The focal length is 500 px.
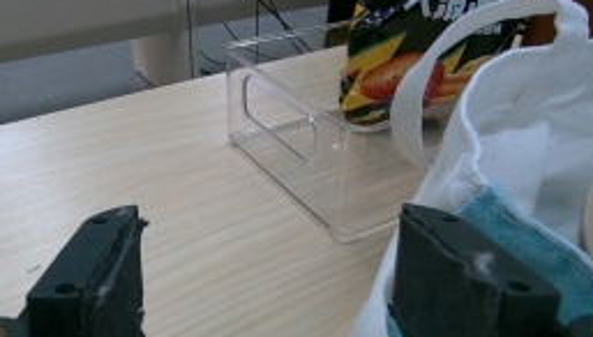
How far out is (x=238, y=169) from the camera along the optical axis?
373 mm

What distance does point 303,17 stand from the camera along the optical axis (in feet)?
6.081

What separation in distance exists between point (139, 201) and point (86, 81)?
1.881m

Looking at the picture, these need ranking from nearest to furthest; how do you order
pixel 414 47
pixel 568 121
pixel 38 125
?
pixel 568 121
pixel 414 47
pixel 38 125

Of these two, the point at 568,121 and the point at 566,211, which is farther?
the point at 566,211

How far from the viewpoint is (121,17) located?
149.8 cm

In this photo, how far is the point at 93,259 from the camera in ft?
0.242

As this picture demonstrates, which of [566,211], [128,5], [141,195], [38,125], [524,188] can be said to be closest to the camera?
[524,188]

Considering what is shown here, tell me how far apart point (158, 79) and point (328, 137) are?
178.2cm

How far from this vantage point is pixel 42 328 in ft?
0.207

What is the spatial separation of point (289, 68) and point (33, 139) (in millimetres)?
217

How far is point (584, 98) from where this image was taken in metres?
0.254

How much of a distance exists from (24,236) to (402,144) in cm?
23.0

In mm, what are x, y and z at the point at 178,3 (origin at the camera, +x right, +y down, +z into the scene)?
(-375, -521, 1590)

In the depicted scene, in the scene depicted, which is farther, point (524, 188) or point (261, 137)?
point (261, 137)

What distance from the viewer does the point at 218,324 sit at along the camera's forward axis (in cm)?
24.9

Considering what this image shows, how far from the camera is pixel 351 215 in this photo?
31.6 cm

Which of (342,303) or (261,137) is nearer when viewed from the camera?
(342,303)

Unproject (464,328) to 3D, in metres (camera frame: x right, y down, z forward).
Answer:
(0.026, 0.025, 0.081)

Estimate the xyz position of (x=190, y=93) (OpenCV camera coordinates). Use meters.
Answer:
(-0.103, -0.072, 0.481)

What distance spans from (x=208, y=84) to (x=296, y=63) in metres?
0.127

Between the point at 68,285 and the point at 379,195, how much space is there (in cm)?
28.0

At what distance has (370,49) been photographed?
391 mm
